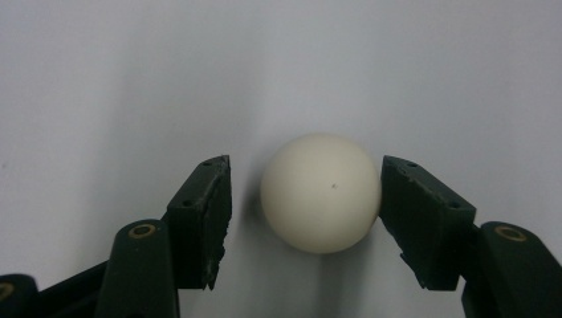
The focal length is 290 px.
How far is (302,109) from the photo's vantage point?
0.12m

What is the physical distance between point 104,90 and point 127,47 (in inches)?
0.92

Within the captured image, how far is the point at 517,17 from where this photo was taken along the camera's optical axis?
130 mm

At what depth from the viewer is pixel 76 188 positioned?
0.389 feet

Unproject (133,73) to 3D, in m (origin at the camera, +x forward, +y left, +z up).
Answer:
(0.129, 0.066, 0.038)

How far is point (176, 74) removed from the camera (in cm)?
12.8

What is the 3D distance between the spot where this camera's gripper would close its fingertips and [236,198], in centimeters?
3.0

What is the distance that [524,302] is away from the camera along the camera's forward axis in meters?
0.05

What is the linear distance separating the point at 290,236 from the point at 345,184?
2.3cm

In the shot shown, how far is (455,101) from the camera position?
12.2 centimetres

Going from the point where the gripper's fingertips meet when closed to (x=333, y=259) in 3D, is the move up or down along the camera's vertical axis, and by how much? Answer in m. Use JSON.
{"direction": "down", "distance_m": 0.032}

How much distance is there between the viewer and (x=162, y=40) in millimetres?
132

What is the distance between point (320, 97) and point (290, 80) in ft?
0.05

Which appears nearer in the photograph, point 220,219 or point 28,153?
point 220,219

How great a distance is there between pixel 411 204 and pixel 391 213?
10mm

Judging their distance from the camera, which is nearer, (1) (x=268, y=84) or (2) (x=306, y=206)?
(2) (x=306, y=206)

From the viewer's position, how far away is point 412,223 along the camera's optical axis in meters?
0.07

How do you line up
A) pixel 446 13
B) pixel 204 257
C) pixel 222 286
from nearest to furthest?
pixel 204 257
pixel 222 286
pixel 446 13

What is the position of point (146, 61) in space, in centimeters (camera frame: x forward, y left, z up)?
(13.0, 6.1, 4.4)

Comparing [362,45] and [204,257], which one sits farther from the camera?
[362,45]

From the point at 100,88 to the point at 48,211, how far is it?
0.185 ft

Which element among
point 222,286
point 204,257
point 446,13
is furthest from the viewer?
point 446,13

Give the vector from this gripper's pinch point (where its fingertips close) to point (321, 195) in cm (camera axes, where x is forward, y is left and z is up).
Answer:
(-2.7, -0.2, -0.4)

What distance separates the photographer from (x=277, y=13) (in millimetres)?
134

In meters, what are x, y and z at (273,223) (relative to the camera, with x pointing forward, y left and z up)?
(0.093, 0.002, -0.021)

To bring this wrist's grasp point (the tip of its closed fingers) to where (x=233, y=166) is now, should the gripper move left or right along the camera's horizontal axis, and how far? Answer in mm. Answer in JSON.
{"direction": "left", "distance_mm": 30}
